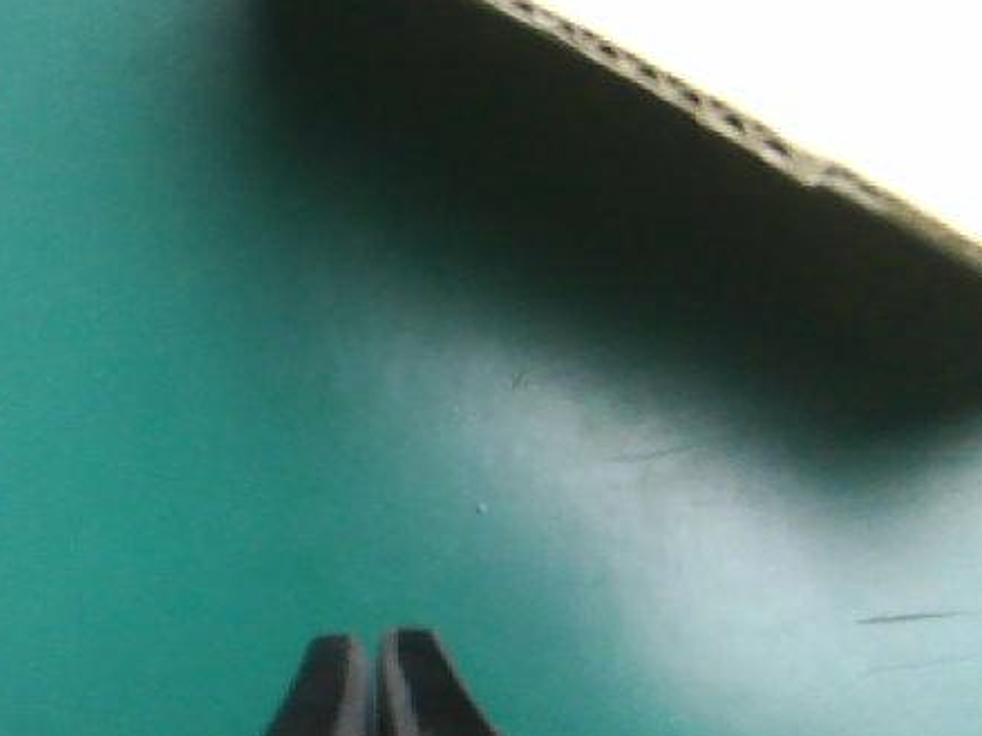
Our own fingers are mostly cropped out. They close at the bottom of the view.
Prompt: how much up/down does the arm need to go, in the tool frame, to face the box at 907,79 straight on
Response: Up 6.1cm.

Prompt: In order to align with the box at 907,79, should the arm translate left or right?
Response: Right.

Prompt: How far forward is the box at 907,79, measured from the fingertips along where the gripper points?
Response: Roughly 8.1cm.

